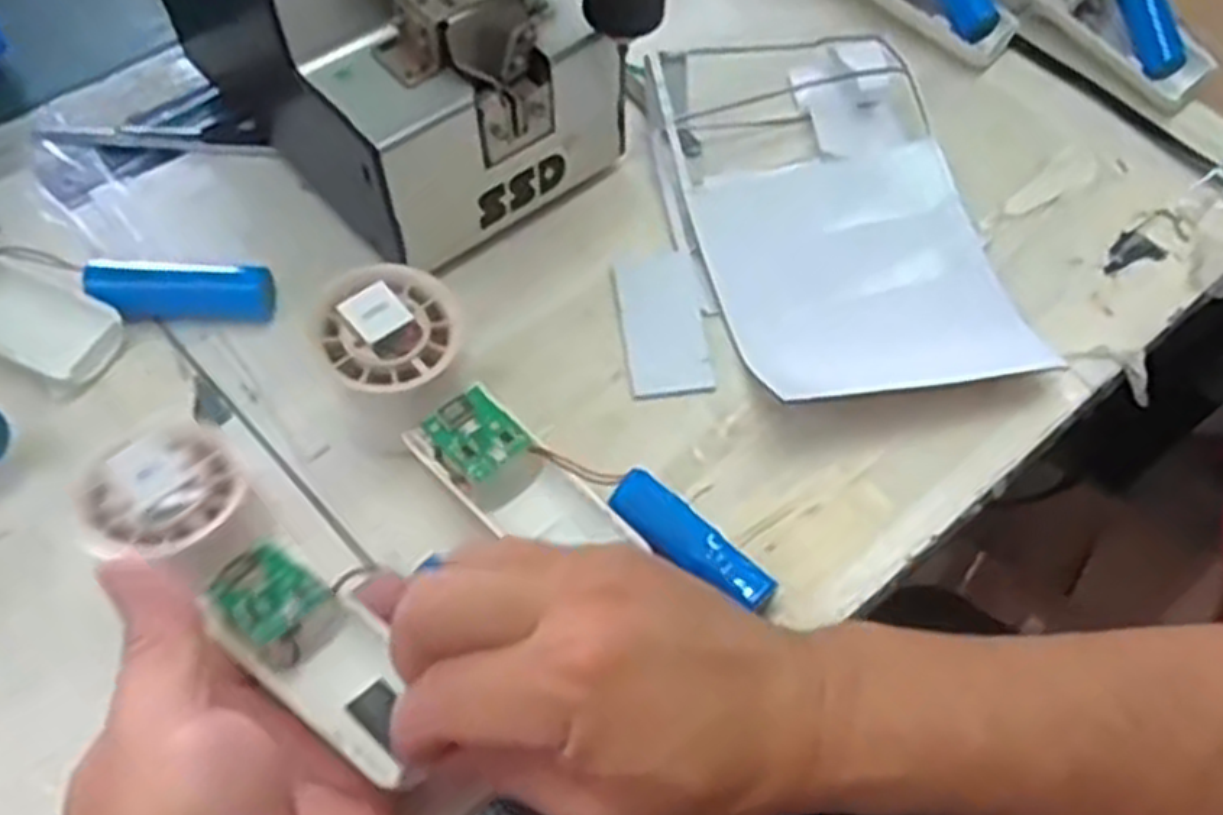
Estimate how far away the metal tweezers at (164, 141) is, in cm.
50.0
